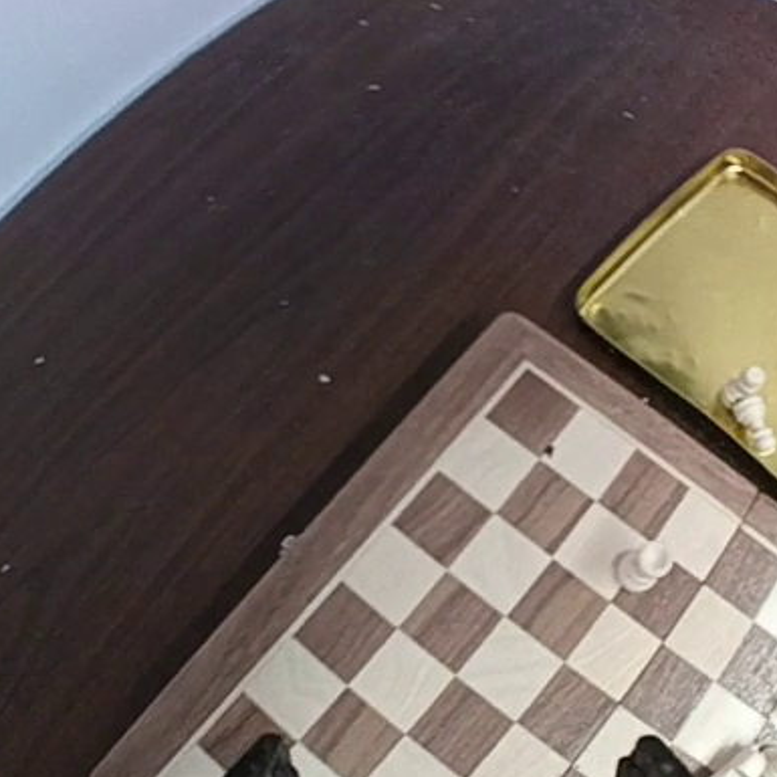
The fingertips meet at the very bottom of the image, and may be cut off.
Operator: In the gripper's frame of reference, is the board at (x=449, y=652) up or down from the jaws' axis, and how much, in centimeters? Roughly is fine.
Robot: 10 down
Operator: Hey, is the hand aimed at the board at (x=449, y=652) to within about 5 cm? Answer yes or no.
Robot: no
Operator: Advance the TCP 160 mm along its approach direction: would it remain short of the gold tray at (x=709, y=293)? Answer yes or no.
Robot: yes
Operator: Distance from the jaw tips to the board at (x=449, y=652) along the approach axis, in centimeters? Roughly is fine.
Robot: 13
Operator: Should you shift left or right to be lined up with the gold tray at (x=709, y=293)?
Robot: right
